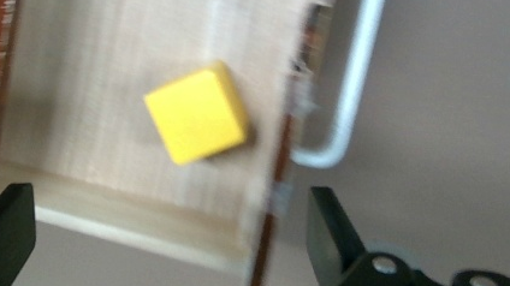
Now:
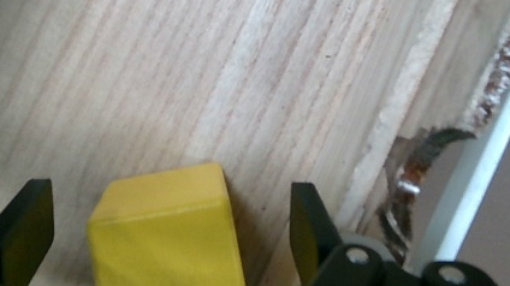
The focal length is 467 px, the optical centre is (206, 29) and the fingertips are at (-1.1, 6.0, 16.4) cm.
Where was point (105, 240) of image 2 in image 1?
[159, 107]
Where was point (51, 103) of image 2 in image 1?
[118, 47]
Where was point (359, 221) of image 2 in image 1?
[290, 69]
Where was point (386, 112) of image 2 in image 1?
[294, 5]
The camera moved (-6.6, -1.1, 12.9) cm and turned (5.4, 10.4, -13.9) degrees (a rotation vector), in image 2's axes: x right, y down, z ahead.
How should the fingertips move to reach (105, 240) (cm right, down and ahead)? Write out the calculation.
In image 1: (159, 107)
Lens distortion: small
Without the rotation = (159, 107) rotated by (-5.4, -10.4, 13.9) degrees = (45, 132)
Disparity in y = 132 − 240 = -108 px
Pixels from centre = 132 − 29 = 103 px
Depth = (focal length × move down − pixels from centre × move ahead) ÷ disparity = (467 × (-1.1) − 103 × 12.9) ÷ (-108) = (-513.7 − 1328.7) ÷ (-108) = -1842.4 ÷ (-108) = 17.1 cm
Right of the camera = (x − centre x) × depth ÷ focal length = (105 − 206) × 17.1 ÷ 467 = -3.7 cm
Down from the camera = (y − centre y) × depth ÷ focal length = (240 − 29) × 17.1 ÷ 467 = 7.7 cm
Offset = (right, down, depth) − fingertips = (-3.7, 7.7, 17.1) − (-1.1, 6.0, 16.4) = (-2.6, 1.7, 0.7) cm
Between the fingers? no
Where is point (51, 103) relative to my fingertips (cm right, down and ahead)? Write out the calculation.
In image 1: (118, 47)
Lens distortion: small
Without the rotation = (118, 47) rotated by (-5.4, -10.4, 13.9) degrees = (19, 59)
Disparity in y = 59 − 103 = -44 px
Pixels from centre = 59 − 29 = 30 px
Depth = (focal length × move down − pixels from centre × move ahead) ÷ disparity = (467 × (-1.1) − 30 × 12.9) ÷ (-44) = (-513.7 − 387) ÷ (-44) = -900.7 ÷ (-44) = 20.5 cm
Right of the camera = (x − centre x) × depth ÷ focal length = (51 − 206) × 20.5 ÷ 467 = -6.8 cm
Down from the camera = (y − centre y) × depth ÷ focal length = (103 − 29) × 20.5 ÷ 467 = 3.2 cm
Offset = (right, down, depth) − fingertips = (-6.8, 3.2, 20.5) − (-1.1, 6.0, 16.4) = (-5.7, -2.8, 4.1) cm
Between the fingers? no
